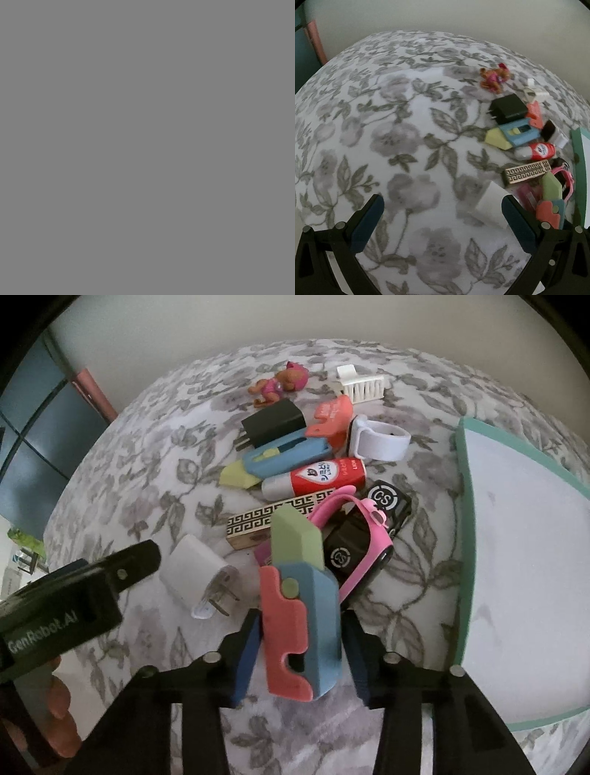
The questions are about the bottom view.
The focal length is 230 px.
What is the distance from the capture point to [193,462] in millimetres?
213

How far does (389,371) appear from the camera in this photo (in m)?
0.221

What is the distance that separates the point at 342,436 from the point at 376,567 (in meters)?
0.119

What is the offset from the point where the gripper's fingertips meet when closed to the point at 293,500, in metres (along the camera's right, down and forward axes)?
(-0.005, -0.073, 0.020)

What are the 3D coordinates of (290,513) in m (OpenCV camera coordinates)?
(-0.004, -0.021, 0.115)

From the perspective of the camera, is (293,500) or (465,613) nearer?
(465,613)

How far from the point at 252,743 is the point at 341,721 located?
0.061 metres

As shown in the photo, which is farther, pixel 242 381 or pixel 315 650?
pixel 242 381

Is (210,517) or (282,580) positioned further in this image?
(210,517)

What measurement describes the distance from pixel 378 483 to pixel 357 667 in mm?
105

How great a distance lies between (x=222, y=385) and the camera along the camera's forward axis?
29.4cm

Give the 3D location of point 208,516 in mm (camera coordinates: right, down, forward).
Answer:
(-77, -32, 179)

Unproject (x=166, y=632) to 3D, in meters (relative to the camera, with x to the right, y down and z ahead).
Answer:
(-0.104, 0.060, 0.148)

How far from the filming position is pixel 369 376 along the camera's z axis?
17.2 centimetres

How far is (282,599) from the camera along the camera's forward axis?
0.102m

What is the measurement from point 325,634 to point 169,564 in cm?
11.2

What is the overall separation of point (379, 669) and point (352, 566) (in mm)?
62

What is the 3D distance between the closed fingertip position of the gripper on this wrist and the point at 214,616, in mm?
62

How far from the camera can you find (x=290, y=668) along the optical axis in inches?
3.90

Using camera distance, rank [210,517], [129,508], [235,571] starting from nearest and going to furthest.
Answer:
[235,571] < [210,517] < [129,508]

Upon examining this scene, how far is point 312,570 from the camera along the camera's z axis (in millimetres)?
98

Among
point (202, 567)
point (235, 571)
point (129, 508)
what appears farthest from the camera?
point (129, 508)

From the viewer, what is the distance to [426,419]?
0.574 feet

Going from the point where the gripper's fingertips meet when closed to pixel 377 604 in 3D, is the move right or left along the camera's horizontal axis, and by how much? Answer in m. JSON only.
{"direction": "right", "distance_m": 0.046}

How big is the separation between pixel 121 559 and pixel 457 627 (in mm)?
188

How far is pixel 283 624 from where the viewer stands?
0.100 meters

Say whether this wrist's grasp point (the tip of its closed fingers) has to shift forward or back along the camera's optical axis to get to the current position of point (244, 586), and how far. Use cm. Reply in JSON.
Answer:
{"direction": "forward", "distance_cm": 2.0}
